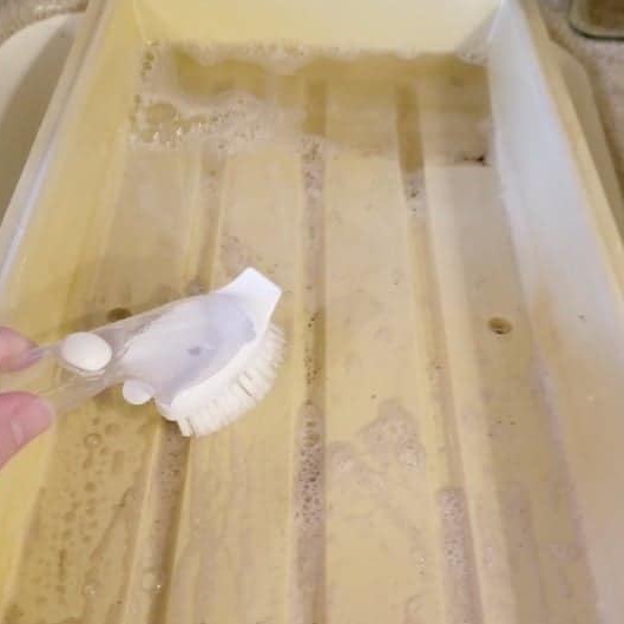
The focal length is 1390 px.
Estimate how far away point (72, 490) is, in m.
0.584
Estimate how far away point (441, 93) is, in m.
0.748
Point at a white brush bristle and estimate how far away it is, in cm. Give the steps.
Location: (240, 389)
Opposite edges: (196, 434), (284, 341)
Apparent span = sqrt((284 - 196)^2 + (434 - 341)^2) = 128 px
Actual span: about 5.7 cm
Depth = focal length * actual span / apparent span = 1390 * 5.7 / 128 = 61.9 cm
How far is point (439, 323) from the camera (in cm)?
64.0
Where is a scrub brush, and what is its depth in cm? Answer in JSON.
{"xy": [162, 358], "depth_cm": 59.9}
